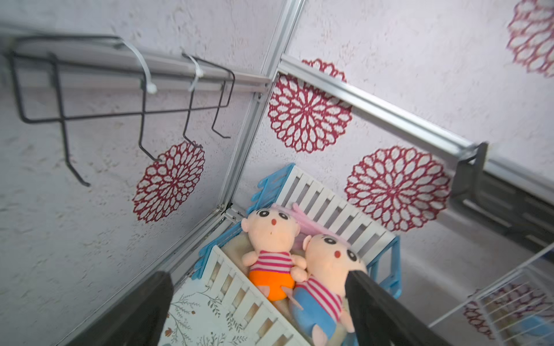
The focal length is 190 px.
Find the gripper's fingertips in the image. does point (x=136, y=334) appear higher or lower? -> Lower
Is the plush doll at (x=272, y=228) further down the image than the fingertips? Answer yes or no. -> No
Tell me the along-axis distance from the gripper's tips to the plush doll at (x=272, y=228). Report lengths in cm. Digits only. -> 23.8
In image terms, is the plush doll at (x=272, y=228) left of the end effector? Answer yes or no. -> No
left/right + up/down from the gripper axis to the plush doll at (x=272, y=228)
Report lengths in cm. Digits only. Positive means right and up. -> (1.7, -18.6)
